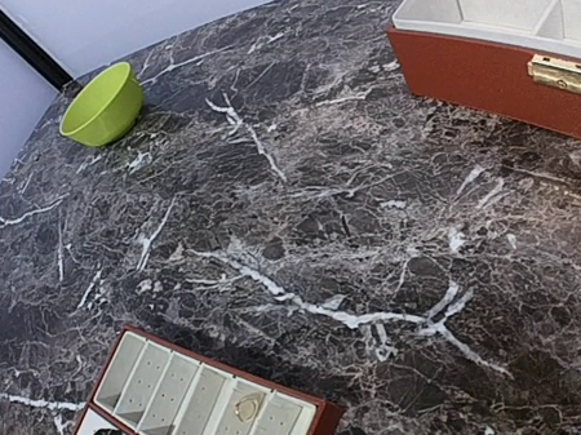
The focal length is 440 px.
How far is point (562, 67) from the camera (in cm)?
16.2
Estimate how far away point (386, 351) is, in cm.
20.4
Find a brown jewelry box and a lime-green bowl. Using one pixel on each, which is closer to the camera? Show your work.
Brown jewelry box: at (131, 377), depth ≈ 26.1 cm
Lime-green bowl: at (102, 112), depth ≈ 44.4 cm
Compare the depths: 26.1 < 44.4
Closer: brown jewelry box
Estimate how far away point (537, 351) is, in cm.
16.0
